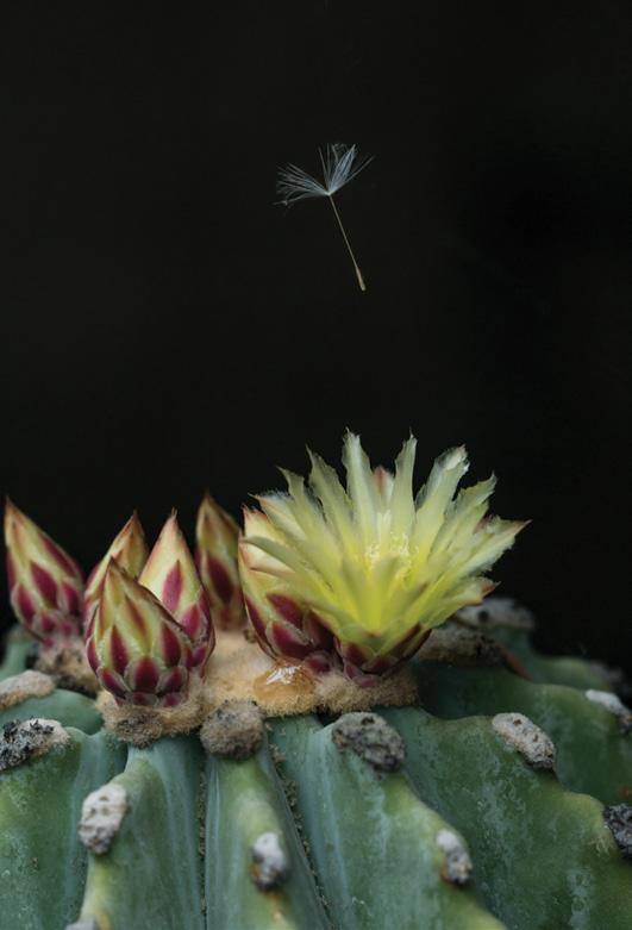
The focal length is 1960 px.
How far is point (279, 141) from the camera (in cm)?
22.3
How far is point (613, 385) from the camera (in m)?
0.23
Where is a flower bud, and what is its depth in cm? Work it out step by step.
Pixel: (280, 606)
Edges: (244, 509), (317, 672)
Size in pixels = sqrt((317 - 244)^2 + (672 - 509)^2) = 179 px
True size: about 1.7 cm
Depth = focal length * true size / size in pixels = 1960 * 1.7 / 179 = 18.6 cm
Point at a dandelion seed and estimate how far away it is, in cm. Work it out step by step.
Pixel: (330, 183)
Edges: (318, 150), (362, 289)
Size in pixels = sqrt((362 - 318)^2 + (289 - 150)^2) = 146 px
True size: about 1.6 cm
Depth = focal length * true size / size in pixels = 1960 * 1.6 / 146 = 21.5 cm
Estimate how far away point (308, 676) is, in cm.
19.2
